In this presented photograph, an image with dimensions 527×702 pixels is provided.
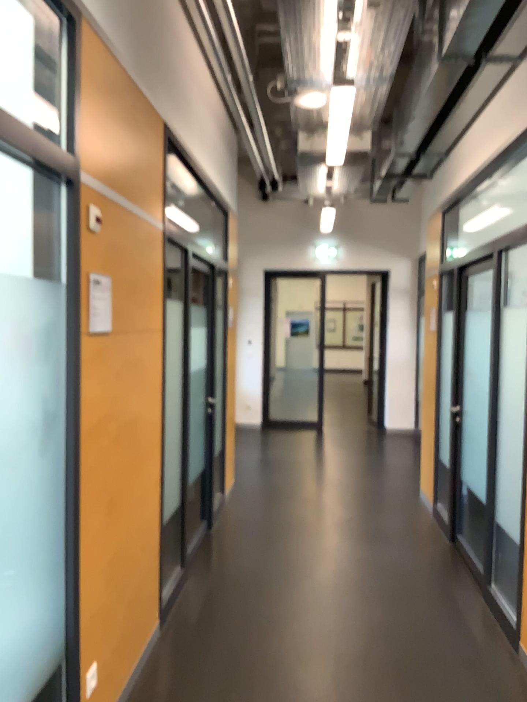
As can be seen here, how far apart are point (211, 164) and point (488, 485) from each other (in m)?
2.74

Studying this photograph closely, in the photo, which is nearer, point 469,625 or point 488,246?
point 469,625

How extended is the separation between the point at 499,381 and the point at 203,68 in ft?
8.55

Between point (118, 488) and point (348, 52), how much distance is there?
8.99 ft

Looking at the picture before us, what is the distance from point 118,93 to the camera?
7.59 ft

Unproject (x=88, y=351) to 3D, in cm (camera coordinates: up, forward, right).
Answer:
(-3, 204, -60)

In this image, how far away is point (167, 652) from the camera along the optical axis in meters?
2.87

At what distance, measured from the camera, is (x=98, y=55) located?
6.88 feet

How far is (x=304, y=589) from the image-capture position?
3543 mm

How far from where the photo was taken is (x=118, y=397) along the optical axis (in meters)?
2.36

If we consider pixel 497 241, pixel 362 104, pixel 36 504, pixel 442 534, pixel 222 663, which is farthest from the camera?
pixel 442 534

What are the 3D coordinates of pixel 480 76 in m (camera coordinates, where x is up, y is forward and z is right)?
(1.57, 3.49, 1.28)

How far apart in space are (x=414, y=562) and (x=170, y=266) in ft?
8.31

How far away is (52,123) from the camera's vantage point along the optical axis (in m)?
1.87

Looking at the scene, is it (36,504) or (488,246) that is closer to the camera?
(36,504)

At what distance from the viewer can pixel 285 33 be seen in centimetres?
341

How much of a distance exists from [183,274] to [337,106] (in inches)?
64.0

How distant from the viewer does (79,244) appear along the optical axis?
193cm

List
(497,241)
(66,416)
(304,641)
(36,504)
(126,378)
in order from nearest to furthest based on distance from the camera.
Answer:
1. (36,504)
2. (66,416)
3. (126,378)
4. (304,641)
5. (497,241)

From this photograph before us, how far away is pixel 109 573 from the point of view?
229cm

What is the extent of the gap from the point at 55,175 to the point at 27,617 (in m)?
1.29

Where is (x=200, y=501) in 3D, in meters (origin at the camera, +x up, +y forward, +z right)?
(-1.18, 4.41, -0.46)

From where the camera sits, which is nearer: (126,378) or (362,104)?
(126,378)
